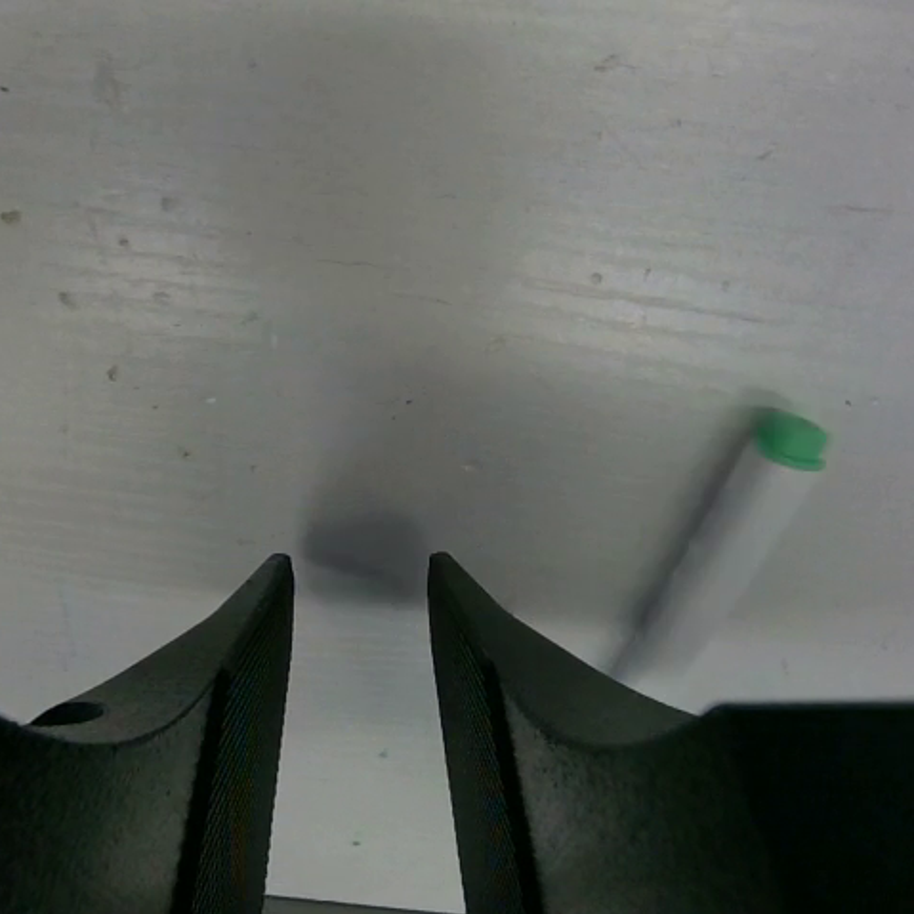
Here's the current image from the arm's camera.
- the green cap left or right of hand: Right.
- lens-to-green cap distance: 14 cm.
